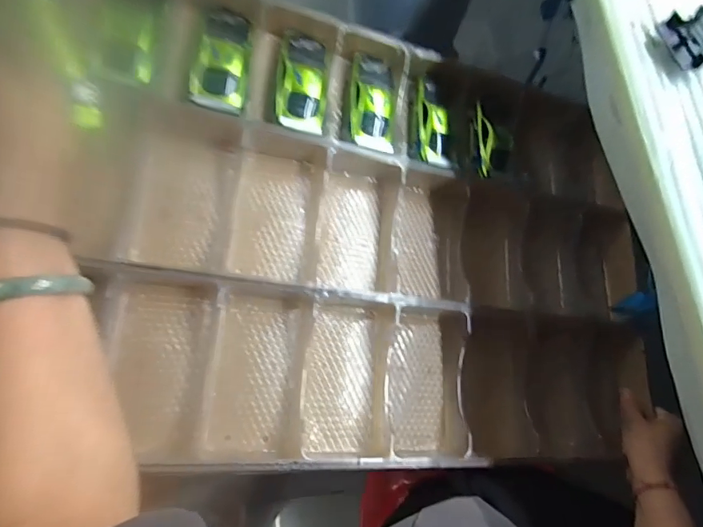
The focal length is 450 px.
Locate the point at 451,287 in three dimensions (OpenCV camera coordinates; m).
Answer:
(0.115, 0.028, 0.494)

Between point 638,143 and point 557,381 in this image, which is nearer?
point 638,143

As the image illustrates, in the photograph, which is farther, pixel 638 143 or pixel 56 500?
pixel 638 143

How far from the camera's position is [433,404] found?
18.28 inches

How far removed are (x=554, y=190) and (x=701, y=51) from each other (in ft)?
0.90

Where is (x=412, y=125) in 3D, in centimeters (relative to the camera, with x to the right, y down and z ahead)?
(7.6, -16.5, 53.5)

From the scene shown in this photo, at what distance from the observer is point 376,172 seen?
1.628ft

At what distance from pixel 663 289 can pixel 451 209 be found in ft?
0.79

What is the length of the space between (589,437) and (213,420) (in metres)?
0.38

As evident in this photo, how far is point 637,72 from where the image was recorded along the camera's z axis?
32.2cm

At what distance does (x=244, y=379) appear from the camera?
423 mm

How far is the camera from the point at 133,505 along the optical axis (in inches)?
11.33

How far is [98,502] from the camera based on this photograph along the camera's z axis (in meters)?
0.27

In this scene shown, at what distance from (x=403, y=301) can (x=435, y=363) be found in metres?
0.09

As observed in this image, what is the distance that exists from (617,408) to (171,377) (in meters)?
0.49

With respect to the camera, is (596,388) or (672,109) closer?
(672,109)

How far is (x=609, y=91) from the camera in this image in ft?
1.14

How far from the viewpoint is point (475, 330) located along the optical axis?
515 mm

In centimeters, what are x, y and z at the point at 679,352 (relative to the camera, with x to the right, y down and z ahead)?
(23.8, 6.5, 29.6)

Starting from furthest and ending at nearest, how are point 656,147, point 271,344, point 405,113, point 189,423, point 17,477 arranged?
1. point 405,113
2. point 271,344
3. point 189,423
4. point 656,147
5. point 17,477

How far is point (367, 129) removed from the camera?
0.50 meters

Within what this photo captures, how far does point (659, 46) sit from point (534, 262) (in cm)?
28.7

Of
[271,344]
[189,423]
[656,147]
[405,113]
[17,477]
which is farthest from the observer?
[405,113]
